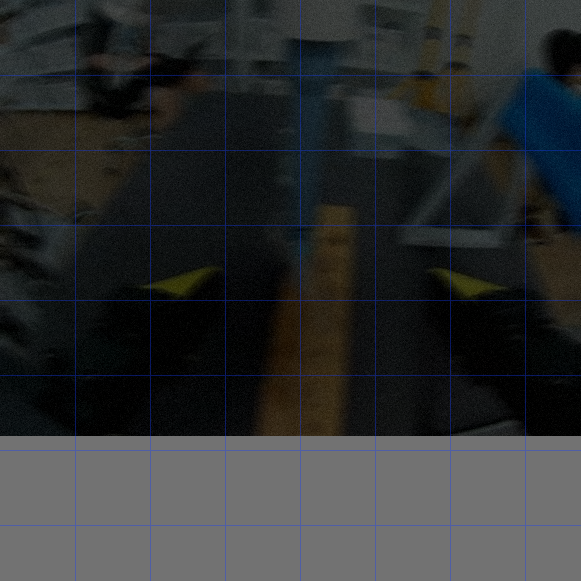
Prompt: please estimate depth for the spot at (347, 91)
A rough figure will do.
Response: Roughly 1936 mm from the viewpoint.

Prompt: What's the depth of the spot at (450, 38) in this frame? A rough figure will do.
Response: The spot at (450, 38) sits about 1682 mm away.

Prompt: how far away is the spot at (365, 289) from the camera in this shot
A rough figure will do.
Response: Looks like 338 mm.

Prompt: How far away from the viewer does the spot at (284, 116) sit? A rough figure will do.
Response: Somewhere near 630 mm.

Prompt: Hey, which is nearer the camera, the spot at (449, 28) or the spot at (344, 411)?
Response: That would be the spot at (344, 411).

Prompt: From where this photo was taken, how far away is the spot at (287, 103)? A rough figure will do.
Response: Approximately 674 mm.

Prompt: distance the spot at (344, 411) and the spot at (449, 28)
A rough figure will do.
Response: They're about 2394 mm apart.

